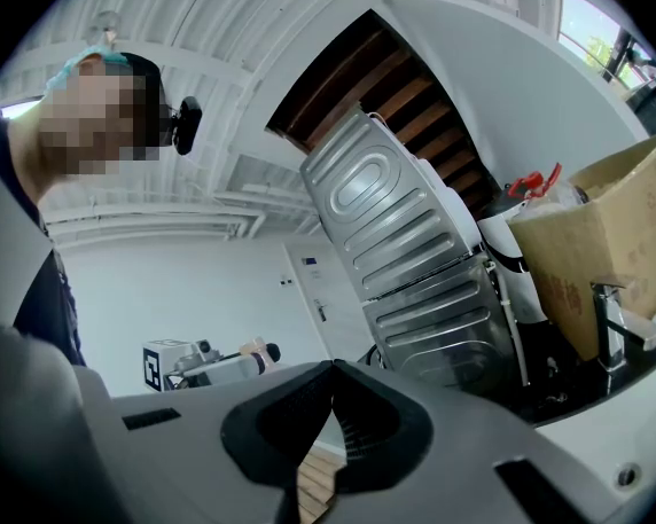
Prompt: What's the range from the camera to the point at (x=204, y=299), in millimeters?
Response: 1557

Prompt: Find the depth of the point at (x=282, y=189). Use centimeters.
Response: 184.4

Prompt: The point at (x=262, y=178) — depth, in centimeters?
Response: 187.8

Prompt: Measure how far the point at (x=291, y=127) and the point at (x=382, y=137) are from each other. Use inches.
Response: 42.6

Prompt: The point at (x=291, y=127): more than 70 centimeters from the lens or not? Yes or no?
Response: yes

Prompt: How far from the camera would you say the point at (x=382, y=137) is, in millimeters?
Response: 612

